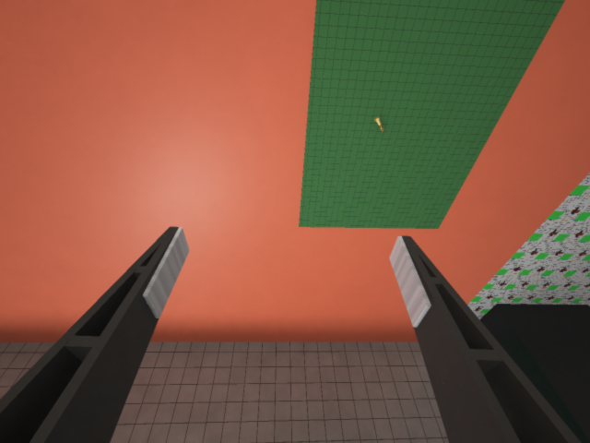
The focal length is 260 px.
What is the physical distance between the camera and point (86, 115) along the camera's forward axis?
35.9 centimetres

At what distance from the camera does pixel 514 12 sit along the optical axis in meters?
0.30

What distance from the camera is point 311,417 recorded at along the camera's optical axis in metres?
0.69

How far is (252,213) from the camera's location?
482 mm

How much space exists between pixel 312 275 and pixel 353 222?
7.03 inches

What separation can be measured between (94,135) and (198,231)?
0.714ft

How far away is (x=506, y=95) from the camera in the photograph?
358 millimetres

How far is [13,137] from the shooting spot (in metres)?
0.38

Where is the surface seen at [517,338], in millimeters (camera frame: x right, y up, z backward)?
(1664, -872, -1966)

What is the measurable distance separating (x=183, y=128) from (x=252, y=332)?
0.62 m

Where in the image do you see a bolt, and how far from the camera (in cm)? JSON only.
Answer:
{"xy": [379, 123], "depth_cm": 37.2}

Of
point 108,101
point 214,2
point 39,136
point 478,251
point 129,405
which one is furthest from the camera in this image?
point 129,405

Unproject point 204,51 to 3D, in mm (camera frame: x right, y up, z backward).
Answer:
(-109, 204, -315)

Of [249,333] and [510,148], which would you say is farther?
[249,333]

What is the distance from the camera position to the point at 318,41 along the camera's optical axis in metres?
0.31

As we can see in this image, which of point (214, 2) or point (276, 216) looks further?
point (276, 216)

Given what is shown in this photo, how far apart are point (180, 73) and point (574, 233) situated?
7.587 ft

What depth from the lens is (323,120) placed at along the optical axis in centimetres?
37.2
